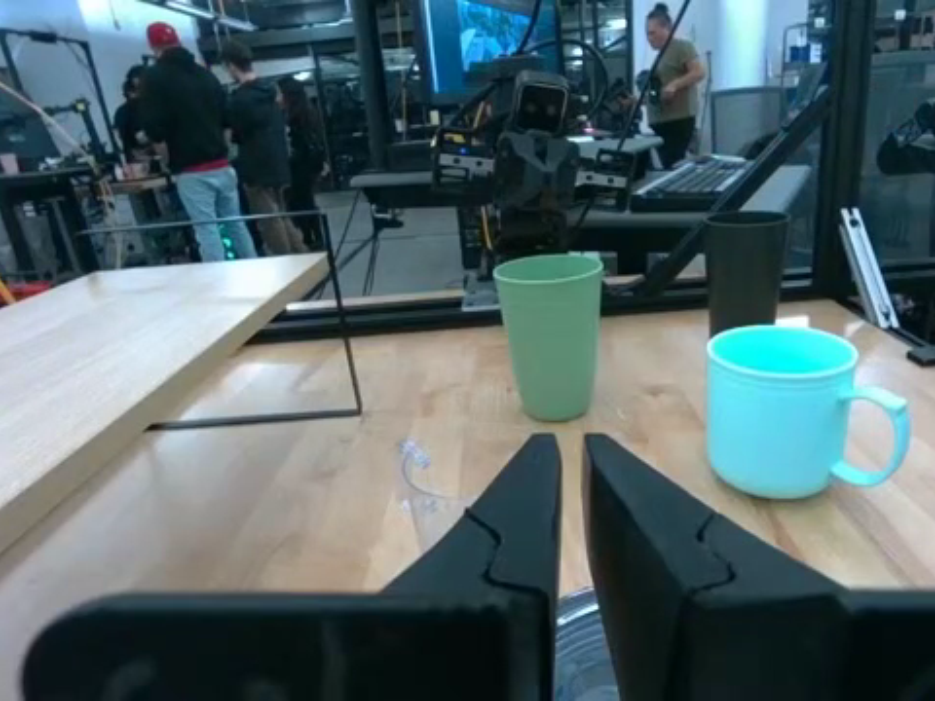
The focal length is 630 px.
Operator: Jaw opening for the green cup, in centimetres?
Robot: About 6.9 cm.
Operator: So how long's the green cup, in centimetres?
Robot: About 13.7 cm.
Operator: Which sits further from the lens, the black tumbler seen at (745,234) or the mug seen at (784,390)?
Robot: The black tumbler.
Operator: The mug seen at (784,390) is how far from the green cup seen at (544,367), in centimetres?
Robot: About 19.2 cm.
